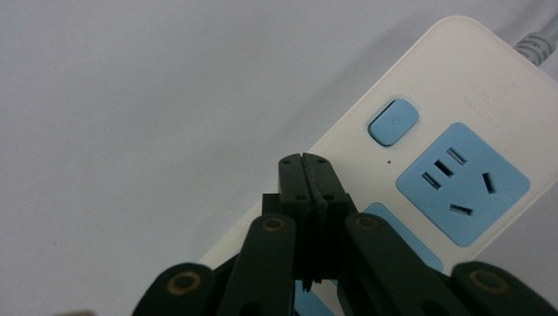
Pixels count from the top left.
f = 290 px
Prompt: If the robot must push one through a tight opening, which is the riskier choice, the blue socket or the blue switch?
Response: the blue socket

Prompt: After a quarter turn clockwise of the image, which of the blue switch or the blue socket lies closer to the left edge?
Response: the blue socket

Prompt: When sorting by increasing size, is it an error if the blue socket comes later than the blue switch?
Response: no

Prompt: If I push the blue socket from its right side, will it move toward the centre or away from the centre of the photo?
Response: toward the centre

